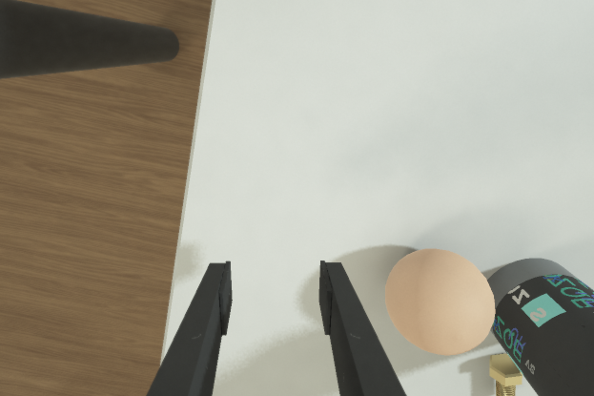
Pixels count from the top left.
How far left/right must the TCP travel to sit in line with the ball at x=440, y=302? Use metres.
0.069 metres right

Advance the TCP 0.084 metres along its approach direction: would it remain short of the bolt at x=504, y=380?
no

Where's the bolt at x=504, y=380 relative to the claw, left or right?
right

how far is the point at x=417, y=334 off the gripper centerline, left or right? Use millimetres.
62 millimetres right

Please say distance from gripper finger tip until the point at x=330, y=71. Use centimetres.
9.4 centimetres

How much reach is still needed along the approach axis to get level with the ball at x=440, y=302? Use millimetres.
10 millimetres

